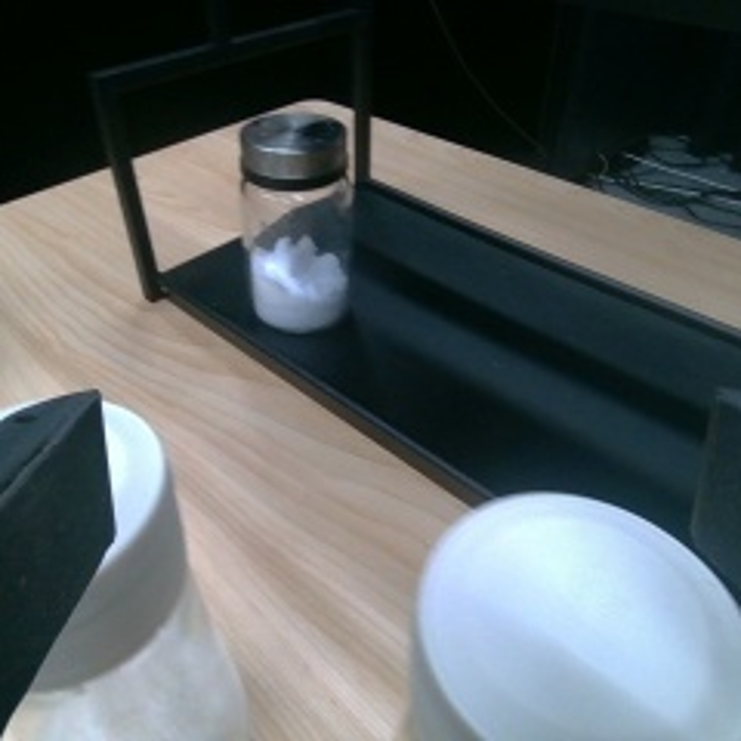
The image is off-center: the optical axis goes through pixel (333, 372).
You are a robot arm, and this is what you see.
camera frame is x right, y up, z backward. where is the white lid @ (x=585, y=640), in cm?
(4.0, -4.3, -10.8)
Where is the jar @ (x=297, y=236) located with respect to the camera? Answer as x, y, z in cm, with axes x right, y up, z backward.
(-1.8, 6.8, -33.3)
